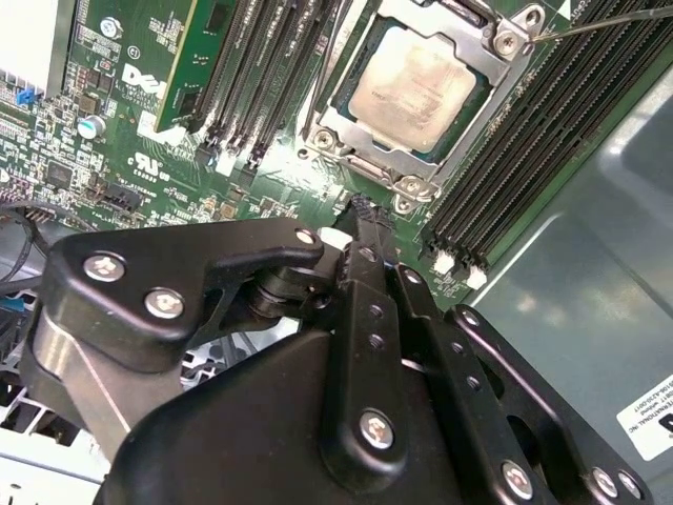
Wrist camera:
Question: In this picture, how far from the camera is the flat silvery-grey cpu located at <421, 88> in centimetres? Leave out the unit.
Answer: 17

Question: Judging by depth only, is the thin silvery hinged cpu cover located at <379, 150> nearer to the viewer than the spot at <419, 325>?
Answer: no

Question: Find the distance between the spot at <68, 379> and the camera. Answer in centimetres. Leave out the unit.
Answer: 7

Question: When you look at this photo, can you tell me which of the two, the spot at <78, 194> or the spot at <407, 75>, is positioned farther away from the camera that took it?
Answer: spot at <78, 194>

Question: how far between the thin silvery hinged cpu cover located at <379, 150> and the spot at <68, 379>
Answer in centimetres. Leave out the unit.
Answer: 15

